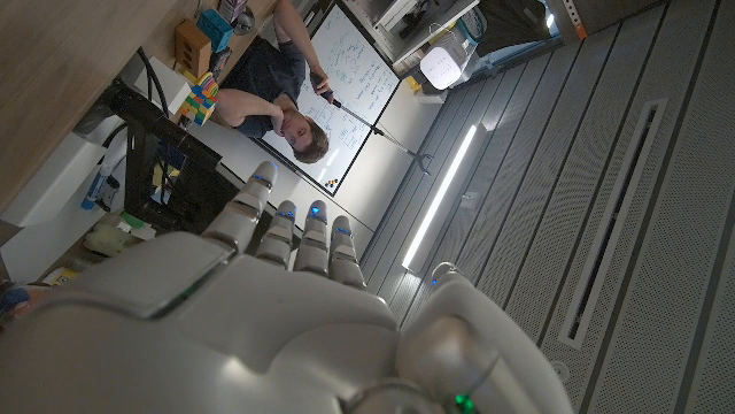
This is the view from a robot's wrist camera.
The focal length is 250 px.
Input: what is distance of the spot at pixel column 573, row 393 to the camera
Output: approximately 0.99 m
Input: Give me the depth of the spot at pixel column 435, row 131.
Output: approximately 2.70 m
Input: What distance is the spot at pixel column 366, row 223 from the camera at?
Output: approximately 2.54 m
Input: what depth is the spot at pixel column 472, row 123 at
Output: approximately 2.32 m
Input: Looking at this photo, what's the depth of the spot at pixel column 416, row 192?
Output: approximately 2.41 m
